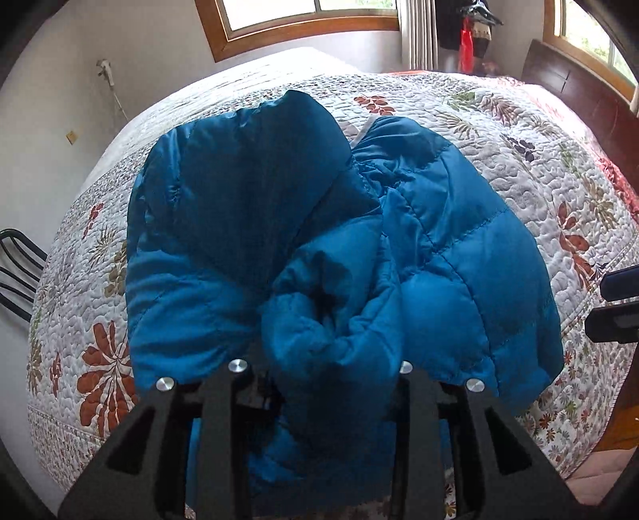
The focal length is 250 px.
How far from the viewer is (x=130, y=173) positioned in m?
0.389

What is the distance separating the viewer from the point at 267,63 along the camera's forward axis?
686 millimetres

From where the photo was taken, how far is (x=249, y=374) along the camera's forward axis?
74 millimetres

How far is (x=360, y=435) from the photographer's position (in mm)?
67

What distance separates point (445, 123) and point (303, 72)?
45.3 cm

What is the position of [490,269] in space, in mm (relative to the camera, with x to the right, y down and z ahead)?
(89, 3, 108)

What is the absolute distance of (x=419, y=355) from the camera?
0.100 m

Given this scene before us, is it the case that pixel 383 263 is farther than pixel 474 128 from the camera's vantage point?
No

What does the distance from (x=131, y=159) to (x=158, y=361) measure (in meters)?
0.607

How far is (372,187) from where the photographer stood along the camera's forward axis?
16.9 centimetres

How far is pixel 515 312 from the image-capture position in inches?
3.79

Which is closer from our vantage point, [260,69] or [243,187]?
[243,187]

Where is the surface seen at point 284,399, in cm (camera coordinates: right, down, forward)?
(-1.2, 4.4, 7.0)

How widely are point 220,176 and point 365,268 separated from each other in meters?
0.084

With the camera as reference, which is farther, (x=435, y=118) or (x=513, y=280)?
(x=435, y=118)

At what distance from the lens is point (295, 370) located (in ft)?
0.223

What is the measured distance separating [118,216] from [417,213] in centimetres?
44.8
